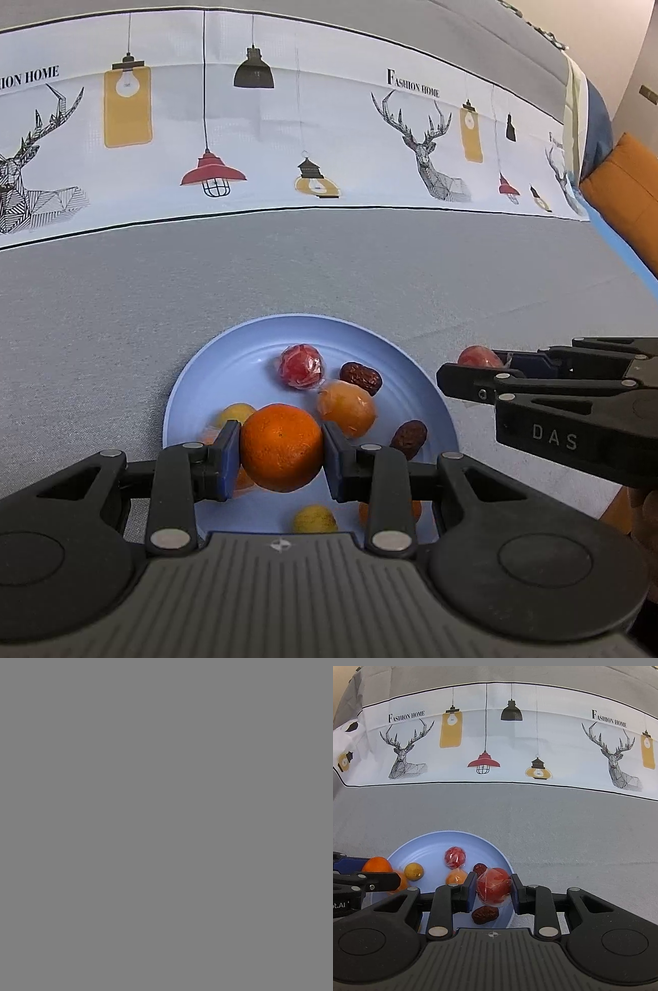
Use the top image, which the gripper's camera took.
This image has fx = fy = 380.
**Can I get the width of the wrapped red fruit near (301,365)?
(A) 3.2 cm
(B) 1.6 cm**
(A)

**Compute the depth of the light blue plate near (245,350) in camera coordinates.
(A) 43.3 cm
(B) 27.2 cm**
(B)

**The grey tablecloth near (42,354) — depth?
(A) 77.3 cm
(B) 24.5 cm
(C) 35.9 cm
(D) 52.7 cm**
(B)

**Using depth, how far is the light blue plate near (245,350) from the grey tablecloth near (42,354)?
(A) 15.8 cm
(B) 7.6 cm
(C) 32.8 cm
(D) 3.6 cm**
(A)

